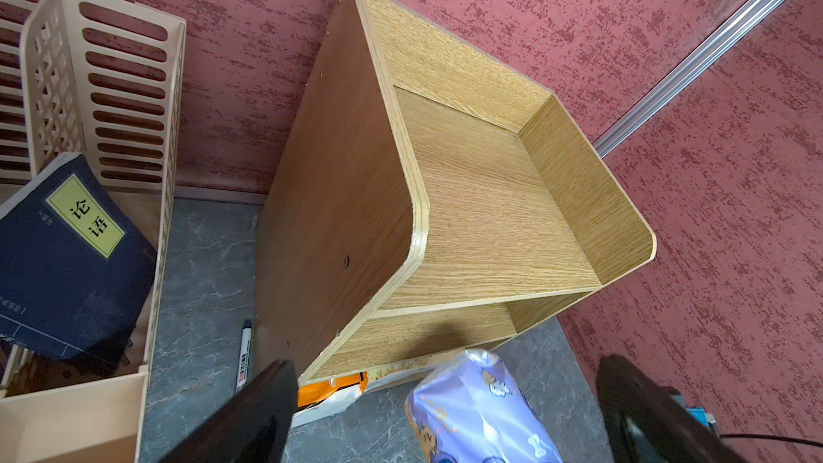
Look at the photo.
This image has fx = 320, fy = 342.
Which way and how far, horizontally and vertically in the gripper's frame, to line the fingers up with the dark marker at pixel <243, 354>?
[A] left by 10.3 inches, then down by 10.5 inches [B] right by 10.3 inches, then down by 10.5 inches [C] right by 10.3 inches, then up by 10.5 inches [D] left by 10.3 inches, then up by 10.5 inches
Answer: A
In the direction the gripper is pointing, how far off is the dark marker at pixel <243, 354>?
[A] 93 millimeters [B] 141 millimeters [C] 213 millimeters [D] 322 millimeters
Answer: C
